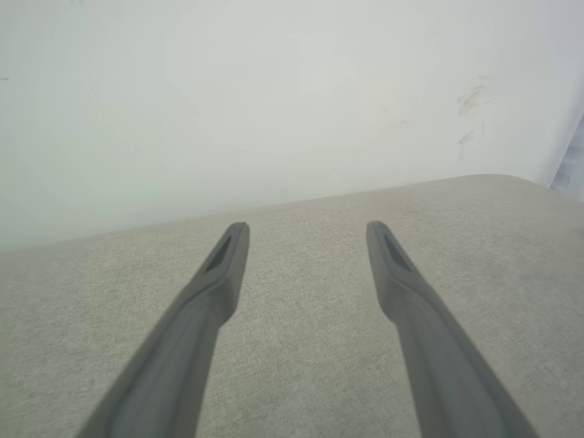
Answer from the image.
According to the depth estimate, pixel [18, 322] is 0.240 m from the camera.
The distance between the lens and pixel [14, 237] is 0.474 m.
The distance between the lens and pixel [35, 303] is 0.258 m.
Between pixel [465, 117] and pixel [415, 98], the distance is 0.164 m.
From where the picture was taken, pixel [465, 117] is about 0.664 m away.
